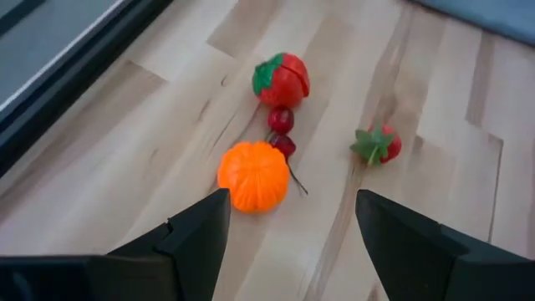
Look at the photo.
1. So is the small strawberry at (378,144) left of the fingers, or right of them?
right
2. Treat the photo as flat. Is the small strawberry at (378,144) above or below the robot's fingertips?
Above
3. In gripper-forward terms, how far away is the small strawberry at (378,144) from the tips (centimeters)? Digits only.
10.9
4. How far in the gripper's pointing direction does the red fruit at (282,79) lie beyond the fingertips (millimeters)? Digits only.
123
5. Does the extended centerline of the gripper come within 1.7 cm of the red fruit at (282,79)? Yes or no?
No
